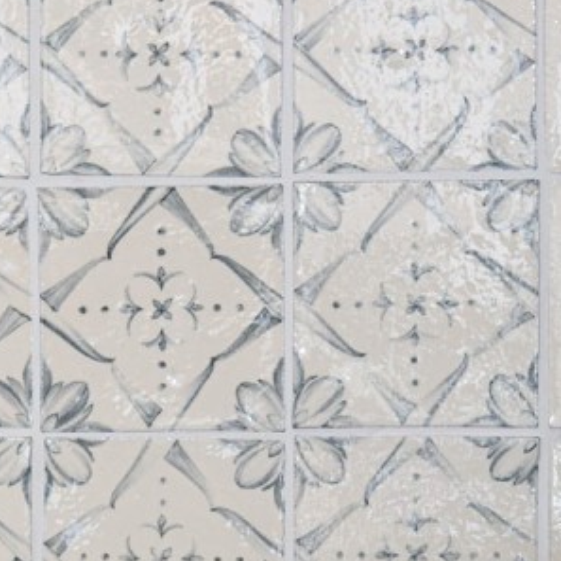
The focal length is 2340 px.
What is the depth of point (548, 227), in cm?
95.7
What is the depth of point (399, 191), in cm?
95.9
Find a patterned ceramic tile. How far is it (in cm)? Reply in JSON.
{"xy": [424, 301], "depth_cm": 96.0}
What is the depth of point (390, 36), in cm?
95.7
